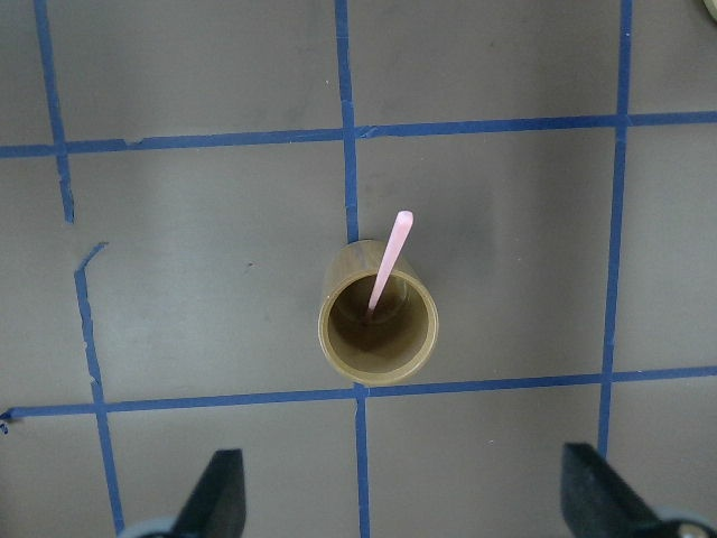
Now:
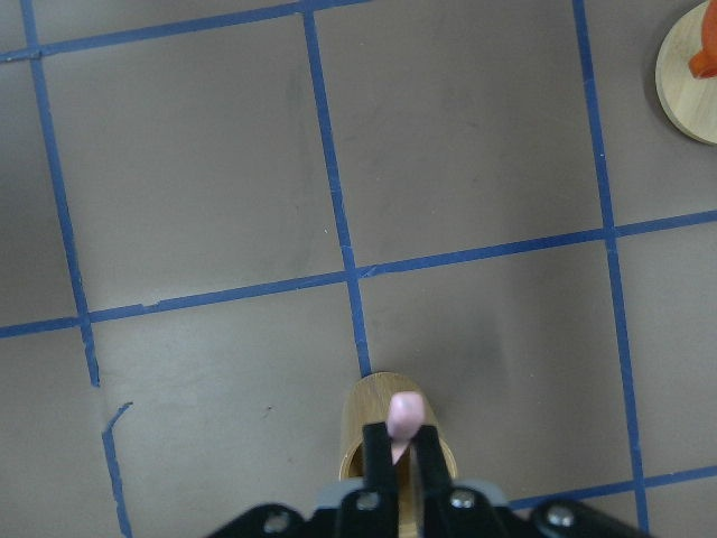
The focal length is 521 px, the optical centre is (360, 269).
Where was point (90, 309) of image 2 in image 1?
[67, 139]
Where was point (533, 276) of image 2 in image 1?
[537, 157]
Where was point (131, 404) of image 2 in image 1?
[107, 244]
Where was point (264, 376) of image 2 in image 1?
[248, 230]
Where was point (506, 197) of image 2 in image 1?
[522, 68]
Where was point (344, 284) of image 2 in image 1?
[341, 142]
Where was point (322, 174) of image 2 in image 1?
[329, 16]
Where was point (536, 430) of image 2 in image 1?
[515, 315]
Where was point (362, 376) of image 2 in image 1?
[348, 241]
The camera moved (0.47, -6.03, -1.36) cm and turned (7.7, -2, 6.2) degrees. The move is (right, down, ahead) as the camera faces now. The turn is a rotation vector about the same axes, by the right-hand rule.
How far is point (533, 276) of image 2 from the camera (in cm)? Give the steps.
Same point in image 1: (537, 157)
Lens distortion: small
Corrected for the turn = (537, 157) rotated by (-7.7, 2, -6.2) degrees = (544, 208)
Shift in y = 208 - 276 = -68 px
Pixels from centre = 208 - 269 = -61 px
Depth = (focal length * move down - pixels from centre * move ahead) / shift = (521 * (-6.03) - (-61) * (-1.36)) / (-68) = (-3141.63 - 82.96) / (-68) = -3224.59 / (-68) = 47.4 cm
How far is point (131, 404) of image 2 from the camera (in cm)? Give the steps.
Same point in image 1: (107, 244)
Lens distortion: small
Corrected for the turn = (107, 244) rotated by (-7.7, 2, -6.2) degrees = (130, 340)
Shift in y = 340 - 404 = -64 px
Pixels from centre = 340 - 269 = 71 px
Depth = (focal length * move down - pixels from centre * move ahead) / shift = (521 * (-6.03) - 71 * (-1.36)) / (-64) = (-3141.63 - (-96.56)) / (-64) = -3045.07 / (-64) = 47.6 cm
